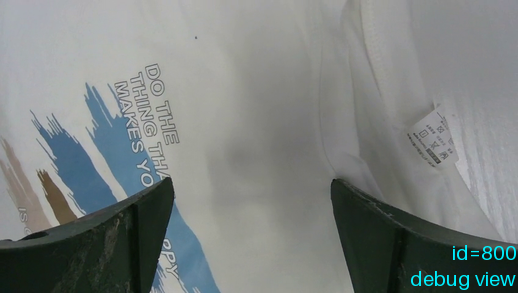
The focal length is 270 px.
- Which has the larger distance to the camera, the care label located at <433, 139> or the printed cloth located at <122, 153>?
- The printed cloth.
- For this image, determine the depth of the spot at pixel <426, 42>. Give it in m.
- 0.131 meters.
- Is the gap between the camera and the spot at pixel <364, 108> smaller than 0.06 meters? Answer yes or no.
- No.
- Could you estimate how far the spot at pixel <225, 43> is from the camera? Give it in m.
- 0.172 meters.
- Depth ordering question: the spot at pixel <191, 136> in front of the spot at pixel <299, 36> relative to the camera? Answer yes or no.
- No.
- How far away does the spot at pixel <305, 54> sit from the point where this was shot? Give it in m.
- 0.153 meters.
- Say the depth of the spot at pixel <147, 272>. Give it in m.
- 0.113 meters.
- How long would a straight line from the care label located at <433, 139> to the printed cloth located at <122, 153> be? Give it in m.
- 0.215 meters.
